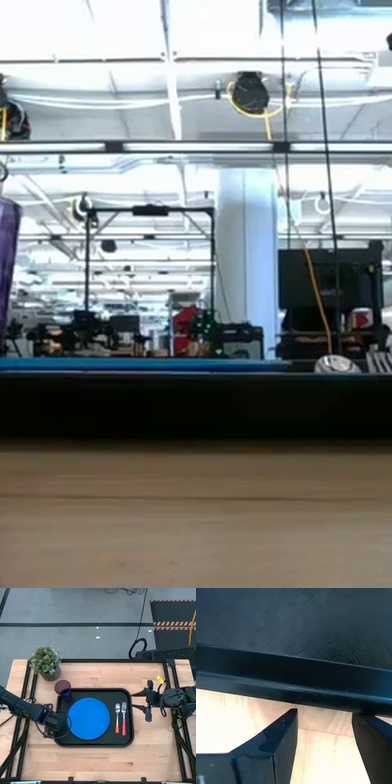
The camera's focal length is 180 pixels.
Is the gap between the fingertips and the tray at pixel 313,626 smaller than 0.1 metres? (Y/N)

Y

